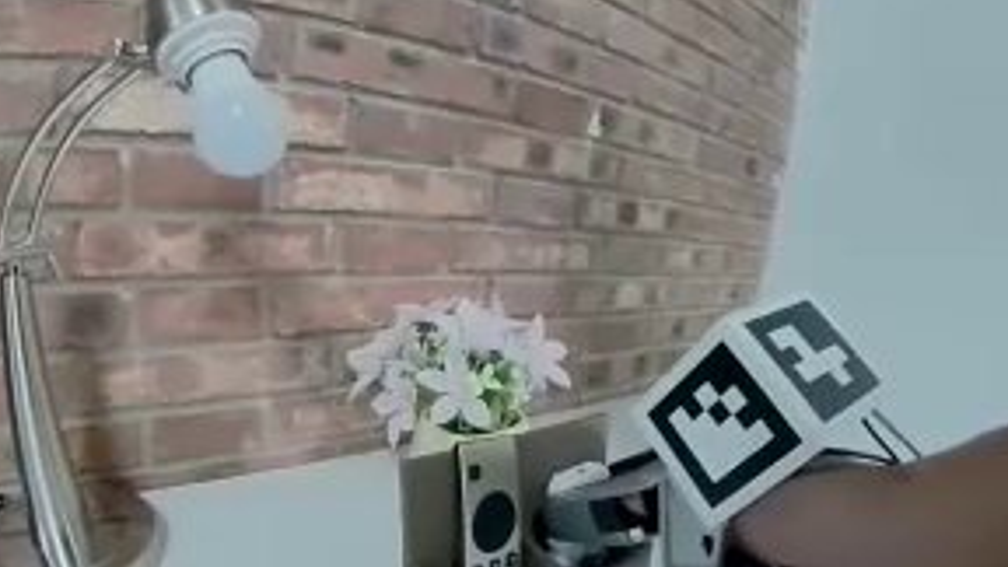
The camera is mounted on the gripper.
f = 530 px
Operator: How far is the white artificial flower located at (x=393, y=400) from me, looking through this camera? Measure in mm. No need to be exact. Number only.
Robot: 471
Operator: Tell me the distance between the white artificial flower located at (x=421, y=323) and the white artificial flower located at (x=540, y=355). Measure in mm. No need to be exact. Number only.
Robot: 112
